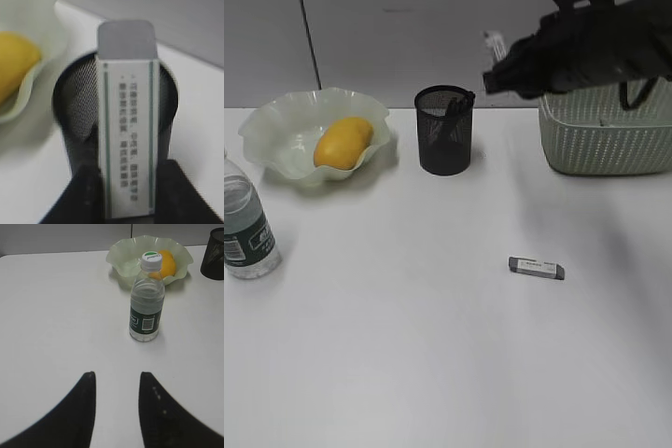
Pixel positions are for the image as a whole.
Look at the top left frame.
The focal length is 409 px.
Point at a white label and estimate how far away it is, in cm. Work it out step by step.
Location: (126, 116)
Endpoints: (127, 61), (127, 216)
Size in the image = 216 − 61 = 155 px
Real size ≈ 4.1 cm
Distance from the camera = focal length × real size ÷ size in the image = 409 × 4.1 ÷ 155 = 10.8 cm
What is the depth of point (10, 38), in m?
0.377
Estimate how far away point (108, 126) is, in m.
0.104
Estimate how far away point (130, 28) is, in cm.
11.1
